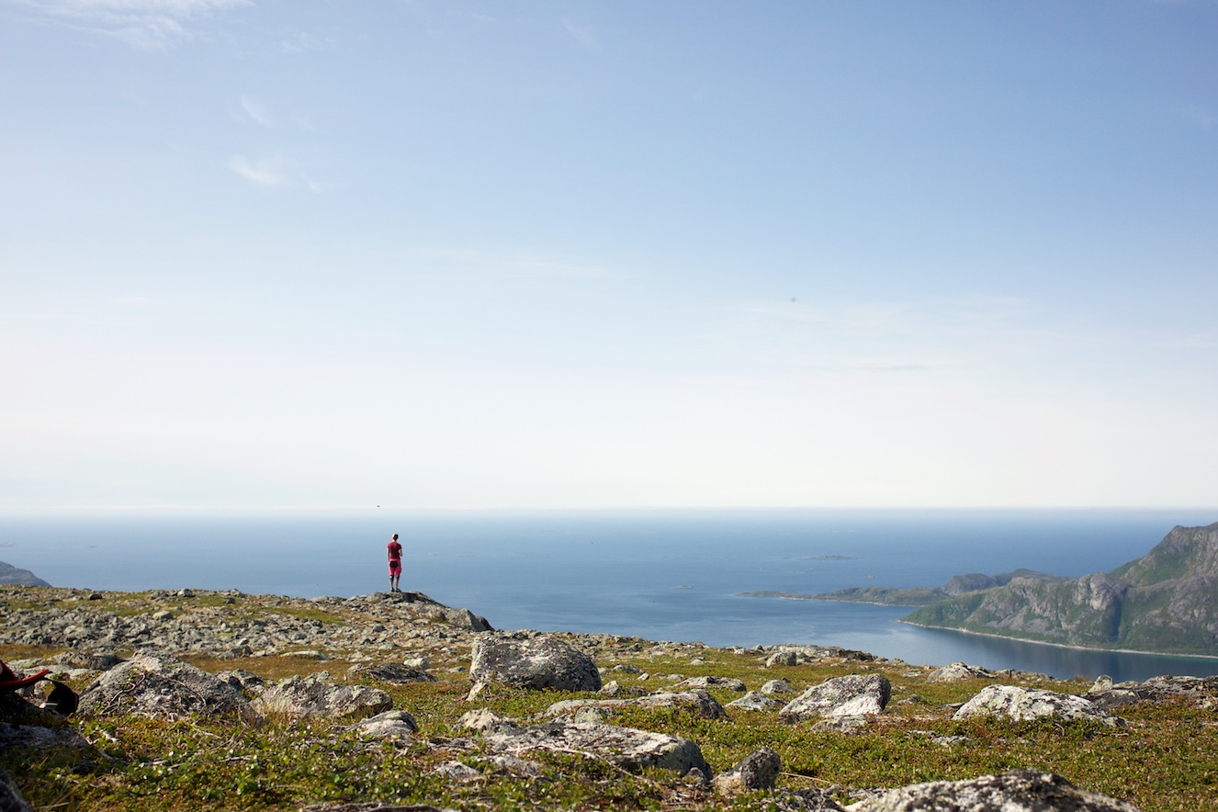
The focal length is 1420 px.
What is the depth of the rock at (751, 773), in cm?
240.0
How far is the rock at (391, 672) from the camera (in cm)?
490.0
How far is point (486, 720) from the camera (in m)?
3.070
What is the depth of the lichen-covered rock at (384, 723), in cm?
308.0
